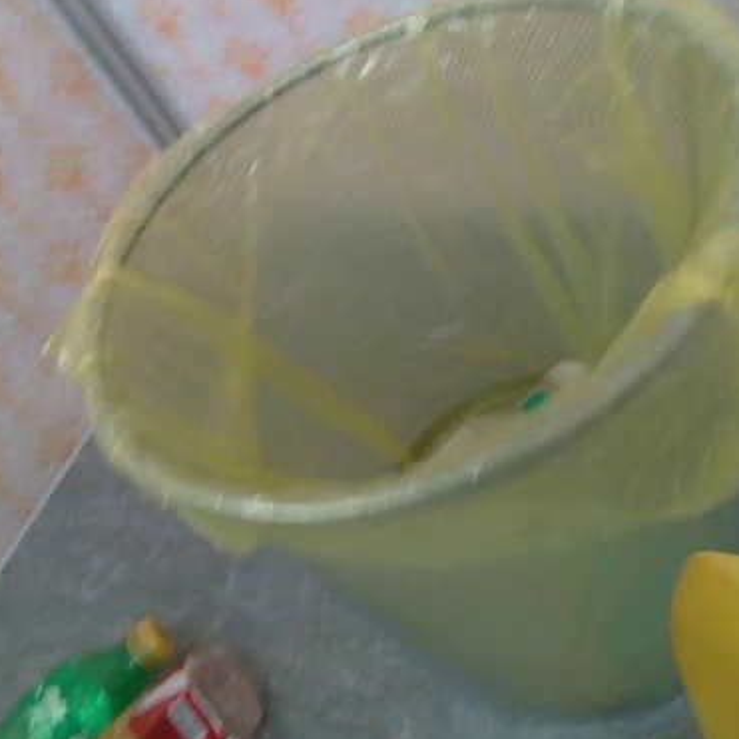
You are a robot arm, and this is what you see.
depth to the bin near (526, 178):
402 mm
the bin near (526, 178) lateral side:
Right
